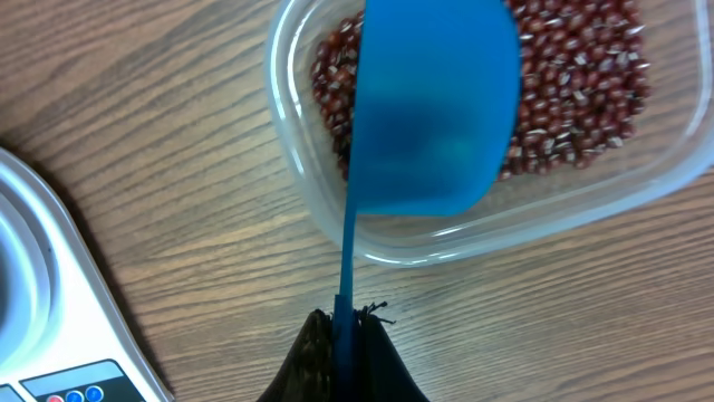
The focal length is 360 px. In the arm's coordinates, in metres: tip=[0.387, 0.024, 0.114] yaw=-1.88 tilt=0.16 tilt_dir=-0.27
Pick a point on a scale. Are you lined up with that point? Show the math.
Scale: at (73, 361)
Where the gripper would land: (353, 332)
Offset right in the image ~ -0.174 m
Offset up in the image ~ -0.097 m
Image right, in the arm's axes = (cos(yaw), sin(yaw)) = (cos(-1.88), sin(-1.88)) = (-0.304, -0.953)
Image up, in the arm's axes = (-sin(yaw), cos(yaw)) = (0.953, -0.304)
Move = offset right * image right + offset up * image up = -0.174 * (-0.304, -0.953) + (-0.097) * (0.953, -0.304) = (-0.040, 0.195) m
New position = tip + move = (0.387, 0.024) + (-0.040, 0.195) = (0.347, 0.219) m
Distance to move = sqrt((-0.040)**2 + 0.195**2) = 0.199 m
Lined up (within 0.02 m)? 0.199 >= 0.02, so no
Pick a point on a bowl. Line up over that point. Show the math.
Bowl: at (604, 188)
Where the gripper would land: (353, 332)
Offset right in the image ~ 0.099 m
Offset up in the image ~ 0.026 m
Image right, in the arm's axes = (cos(yaw), sin(yaw)) = (cos(-1.88), sin(-1.88)) = (-0.304, -0.953)
Image up, in the arm's axes = (-sin(yaw), cos(yaw)) = (0.953, -0.304)
Move = offset right * image right + offset up * image up = 0.099 * (-0.304, -0.953) + 0.026 * (0.953, -0.304) = (-0.005, -0.102) m
New position = tip + move = (0.387, 0.024) + (-0.005, -0.102) = (0.382, -0.078) m
Distance to move = sqrt((-0.005)**2 + (-0.102)**2) = 0.102 m
Lined up to begin with (within 0.02 m)? 0.102 >= 0.02, so no
